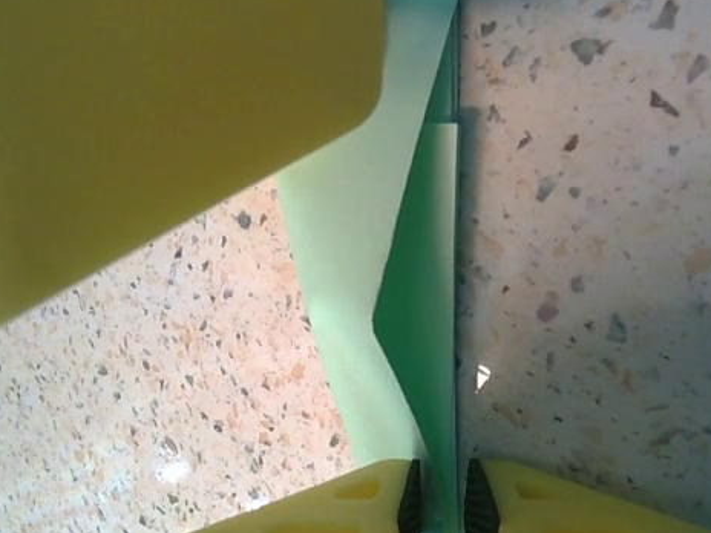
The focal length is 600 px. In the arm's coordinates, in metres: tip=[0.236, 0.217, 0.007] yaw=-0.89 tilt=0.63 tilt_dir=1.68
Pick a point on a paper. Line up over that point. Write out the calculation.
Paper: at (406, 199)
Spot straight below the gripper: (450, 487)
Gap right in the picture ≈ -0.007 m
Gap up in the picture ≈ 0.044 m
Picture right, in the arm's axes = (cos(yaw), sin(yaw)) = (cos(-0.89), sin(-0.89)) = (0.629, -0.777)
Picture up, in the arm's axes = (-sin(yaw), cos(yaw)) = (0.777, 0.629)
Move = gap right × picture right + gap up × picture up = -0.007 × (0.629, -0.777) + 0.044 × (0.777, 0.629) = (0.030, 0.033) m
New position = tip + move = (0.236, 0.217) + (0.030, 0.033) = (0.266, 0.250) m
Distance to move = √(0.030² + 0.033²) = 0.045 m
Lined up before moving (within 0.02 m)? 0.045 ≥ 0.02, so no
